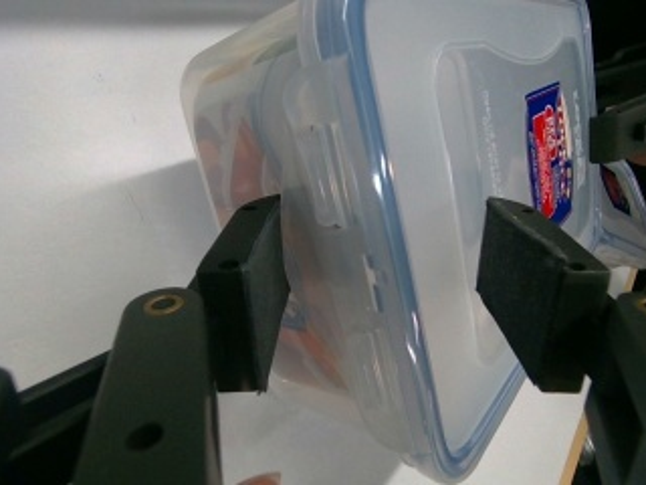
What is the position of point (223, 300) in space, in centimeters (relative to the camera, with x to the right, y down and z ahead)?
(-1.8, 1.0, 7.9)

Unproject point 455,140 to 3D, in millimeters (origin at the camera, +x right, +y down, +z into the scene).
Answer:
(41, -32, 134)

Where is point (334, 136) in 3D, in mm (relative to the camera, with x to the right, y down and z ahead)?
(3, -22, 92)

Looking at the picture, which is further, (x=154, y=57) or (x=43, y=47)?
(x=154, y=57)

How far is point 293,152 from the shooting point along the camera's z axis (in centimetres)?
10.2

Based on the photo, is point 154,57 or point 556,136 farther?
point 556,136

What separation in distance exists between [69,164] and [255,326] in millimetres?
97

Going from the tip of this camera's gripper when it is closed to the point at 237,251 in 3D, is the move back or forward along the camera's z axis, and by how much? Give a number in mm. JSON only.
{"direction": "back", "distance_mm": 23}

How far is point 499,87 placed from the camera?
16.3 cm

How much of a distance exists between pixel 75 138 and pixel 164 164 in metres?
0.03

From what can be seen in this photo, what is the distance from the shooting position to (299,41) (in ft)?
0.31

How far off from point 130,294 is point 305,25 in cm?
9.2

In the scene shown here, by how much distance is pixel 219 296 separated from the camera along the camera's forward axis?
0.08m

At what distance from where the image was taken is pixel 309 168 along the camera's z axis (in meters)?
0.10

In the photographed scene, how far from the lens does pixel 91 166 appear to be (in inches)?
5.66

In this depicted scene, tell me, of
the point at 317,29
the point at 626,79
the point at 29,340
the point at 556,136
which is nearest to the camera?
the point at 317,29

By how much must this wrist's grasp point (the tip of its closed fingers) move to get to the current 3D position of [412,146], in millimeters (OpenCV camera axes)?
(11, -20, 5)

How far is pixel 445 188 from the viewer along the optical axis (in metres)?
0.13

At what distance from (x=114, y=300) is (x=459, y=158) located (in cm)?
11.3

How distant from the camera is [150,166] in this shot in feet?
0.51

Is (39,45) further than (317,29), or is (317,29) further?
(39,45)

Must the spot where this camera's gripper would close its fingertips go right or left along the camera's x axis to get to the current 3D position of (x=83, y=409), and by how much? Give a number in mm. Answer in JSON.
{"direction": "left", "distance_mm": 50}

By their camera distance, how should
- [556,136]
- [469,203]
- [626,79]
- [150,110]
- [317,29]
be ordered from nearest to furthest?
[317,29] → [469,203] → [150,110] → [556,136] → [626,79]

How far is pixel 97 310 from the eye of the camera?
12.9 cm

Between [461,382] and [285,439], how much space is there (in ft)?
0.20

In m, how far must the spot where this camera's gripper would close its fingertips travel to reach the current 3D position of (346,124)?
0.03

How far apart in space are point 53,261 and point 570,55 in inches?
8.95
